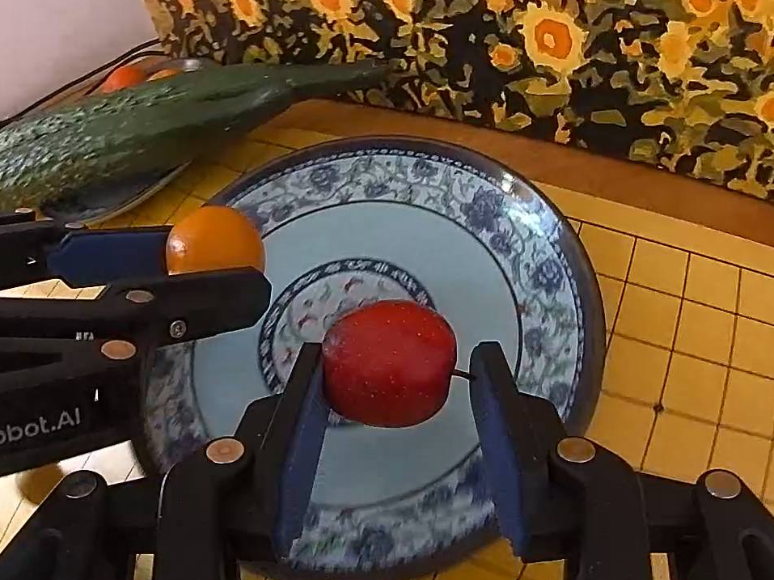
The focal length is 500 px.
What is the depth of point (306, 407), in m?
0.089
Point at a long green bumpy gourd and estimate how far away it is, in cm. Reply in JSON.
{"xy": [63, 150], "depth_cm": 21.1}
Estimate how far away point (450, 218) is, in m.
0.198
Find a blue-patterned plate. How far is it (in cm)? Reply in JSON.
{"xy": [360, 220], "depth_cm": 20.7}
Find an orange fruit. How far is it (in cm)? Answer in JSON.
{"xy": [216, 238], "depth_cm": 15.1}
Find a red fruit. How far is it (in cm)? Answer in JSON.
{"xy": [387, 355], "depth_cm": 10.3}
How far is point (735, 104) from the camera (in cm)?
16.6
